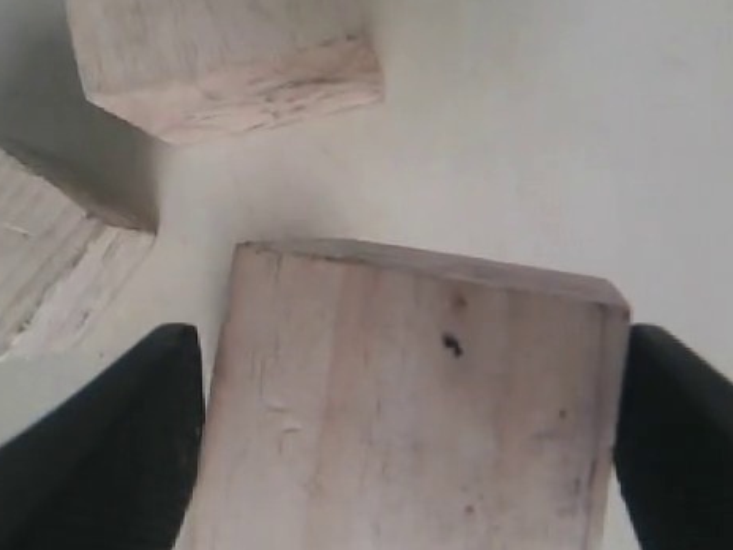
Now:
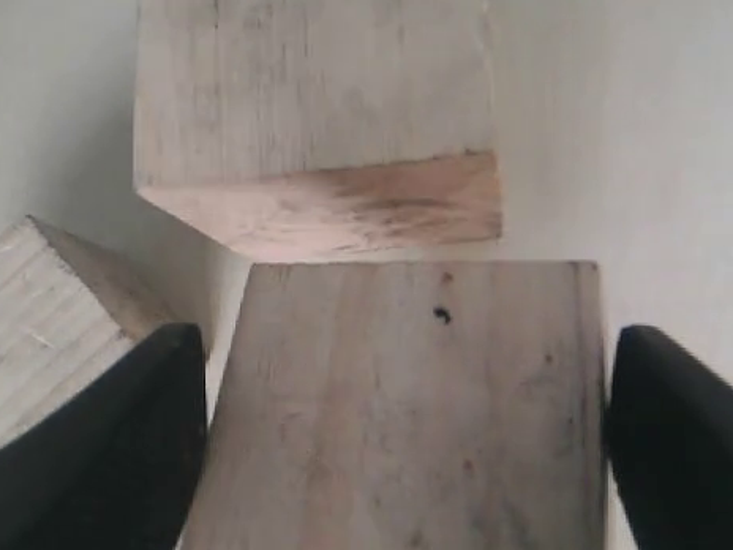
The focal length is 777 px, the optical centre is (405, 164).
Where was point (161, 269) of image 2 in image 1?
[99, 165]
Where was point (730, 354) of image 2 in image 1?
[560, 164]
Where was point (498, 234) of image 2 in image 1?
[380, 99]
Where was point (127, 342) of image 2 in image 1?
[95, 222]
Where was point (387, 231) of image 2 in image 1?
[291, 108]
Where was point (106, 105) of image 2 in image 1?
[14, 28]
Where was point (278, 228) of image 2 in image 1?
[201, 116]
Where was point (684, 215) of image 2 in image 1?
[520, 64]
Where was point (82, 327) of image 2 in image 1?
[54, 216]
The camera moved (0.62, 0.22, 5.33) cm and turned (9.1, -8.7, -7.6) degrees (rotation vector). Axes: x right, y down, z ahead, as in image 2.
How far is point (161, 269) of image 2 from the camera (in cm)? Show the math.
Match in image 1: (99, 165)
Lens distortion: small
Without the rotation = (99, 165) rotated by (-9.1, 8.7, 7.6) degrees = (221, 255)
Shift in x = 221 - 161 = 60 px
Pixels from centre = 221 - 405 = -184 px
Depth = (focal length × move right - pixels from centre × move ahead) / shift = (777 × 0.62 - (-184) × 5.33) / 60 = (481.74 - (-980.72)) / 60 = 1462.46 / 60 = 24.4 cm
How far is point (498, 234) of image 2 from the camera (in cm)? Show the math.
Match in image 1: (380, 99)
Lens distortion: small
Without the rotation = (380, 99) rotated by (-9.1, 8.7, 7.6) degrees = (499, 228)
Shift in y = 228 - 234 = -6 px, too small to triangulate
Depth by eye ≈ 22.8 cm
